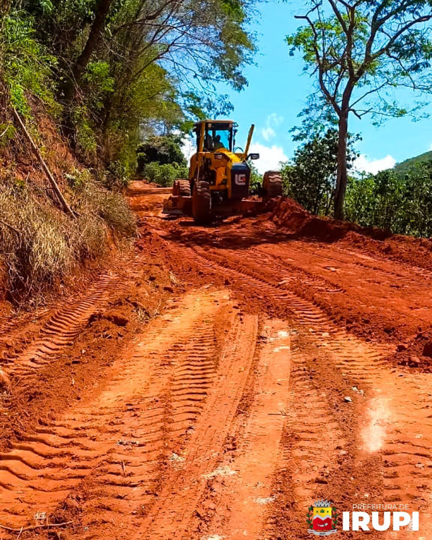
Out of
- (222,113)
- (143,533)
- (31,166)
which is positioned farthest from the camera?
(222,113)

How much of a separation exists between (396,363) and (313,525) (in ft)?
7.89

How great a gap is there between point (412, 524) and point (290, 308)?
13.6ft

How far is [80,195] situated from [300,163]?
1022cm

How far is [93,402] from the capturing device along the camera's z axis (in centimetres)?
413

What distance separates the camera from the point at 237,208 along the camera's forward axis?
15.6m

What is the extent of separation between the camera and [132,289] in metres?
7.16

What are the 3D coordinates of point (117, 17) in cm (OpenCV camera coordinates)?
(-296, -760, 1482)

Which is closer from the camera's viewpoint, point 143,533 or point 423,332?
point 143,533

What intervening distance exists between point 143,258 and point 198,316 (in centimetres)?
326

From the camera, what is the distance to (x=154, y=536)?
8.38 ft

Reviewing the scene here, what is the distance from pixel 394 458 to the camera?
3045 millimetres

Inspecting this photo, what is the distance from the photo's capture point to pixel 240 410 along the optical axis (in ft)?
12.7

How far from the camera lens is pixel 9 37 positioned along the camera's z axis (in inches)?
303

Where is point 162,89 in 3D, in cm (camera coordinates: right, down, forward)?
(-232, -777, 2130)

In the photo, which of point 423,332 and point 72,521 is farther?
point 423,332

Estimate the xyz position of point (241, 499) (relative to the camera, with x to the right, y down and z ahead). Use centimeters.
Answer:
(15, 130, 280)

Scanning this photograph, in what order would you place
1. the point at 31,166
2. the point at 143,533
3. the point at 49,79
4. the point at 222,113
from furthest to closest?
1. the point at 222,113
2. the point at 49,79
3. the point at 31,166
4. the point at 143,533

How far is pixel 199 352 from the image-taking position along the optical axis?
5113 mm

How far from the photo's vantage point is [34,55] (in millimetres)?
8594

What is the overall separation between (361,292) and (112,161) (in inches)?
422

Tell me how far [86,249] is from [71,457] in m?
4.83

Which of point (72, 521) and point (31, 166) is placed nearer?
point (72, 521)
